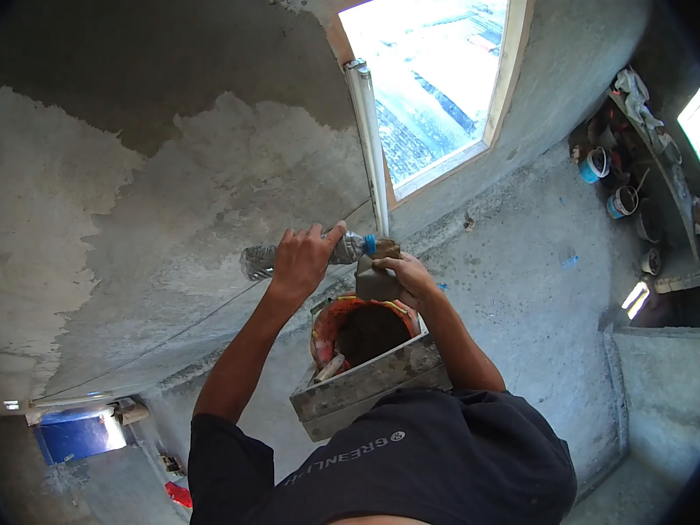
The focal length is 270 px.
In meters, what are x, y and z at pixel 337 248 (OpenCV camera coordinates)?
(-0.019, -0.021, 0.416)

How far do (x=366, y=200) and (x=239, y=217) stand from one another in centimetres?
58.5

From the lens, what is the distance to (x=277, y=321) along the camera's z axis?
359 millimetres

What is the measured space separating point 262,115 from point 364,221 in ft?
3.022

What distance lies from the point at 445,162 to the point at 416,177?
193 mm

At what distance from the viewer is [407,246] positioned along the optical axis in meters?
2.315

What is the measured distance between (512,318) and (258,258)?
231.9 cm

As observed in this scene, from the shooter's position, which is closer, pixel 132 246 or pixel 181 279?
pixel 132 246

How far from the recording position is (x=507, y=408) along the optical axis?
0.780 ft

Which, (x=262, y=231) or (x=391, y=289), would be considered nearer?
(x=391, y=289)

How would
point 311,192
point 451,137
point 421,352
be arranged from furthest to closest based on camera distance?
point 451,137, point 311,192, point 421,352

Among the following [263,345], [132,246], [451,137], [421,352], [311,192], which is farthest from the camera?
[451,137]

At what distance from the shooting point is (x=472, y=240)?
7.246 feet

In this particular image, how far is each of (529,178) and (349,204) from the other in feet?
6.722

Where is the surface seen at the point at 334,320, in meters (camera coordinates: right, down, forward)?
(-0.043, 0.158, 0.728)

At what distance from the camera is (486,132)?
1237 millimetres

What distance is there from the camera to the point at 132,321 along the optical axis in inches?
37.89

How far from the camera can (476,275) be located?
2.165 metres

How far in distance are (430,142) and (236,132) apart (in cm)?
217.8

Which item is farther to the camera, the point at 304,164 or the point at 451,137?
the point at 451,137

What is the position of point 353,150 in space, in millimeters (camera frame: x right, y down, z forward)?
(14, -369, 839)

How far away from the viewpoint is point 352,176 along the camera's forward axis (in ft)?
3.218

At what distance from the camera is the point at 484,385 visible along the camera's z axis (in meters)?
0.368
